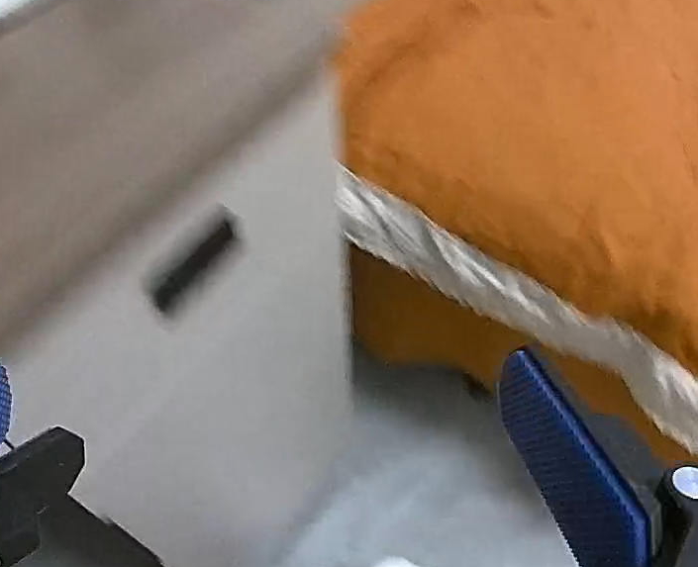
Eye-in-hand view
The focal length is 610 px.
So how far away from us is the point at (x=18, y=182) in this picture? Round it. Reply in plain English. 29 centimetres from the camera.
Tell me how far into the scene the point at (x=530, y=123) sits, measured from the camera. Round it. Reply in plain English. 71 centimetres, roughly.
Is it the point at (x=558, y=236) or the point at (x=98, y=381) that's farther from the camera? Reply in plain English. The point at (x=558, y=236), it's more distant.
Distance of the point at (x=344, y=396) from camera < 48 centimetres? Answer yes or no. no
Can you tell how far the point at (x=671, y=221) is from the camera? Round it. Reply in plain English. I'd estimate 62 centimetres.
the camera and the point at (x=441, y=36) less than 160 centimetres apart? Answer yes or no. yes
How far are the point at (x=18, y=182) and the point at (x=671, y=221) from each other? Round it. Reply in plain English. Best guess: 64 centimetres.
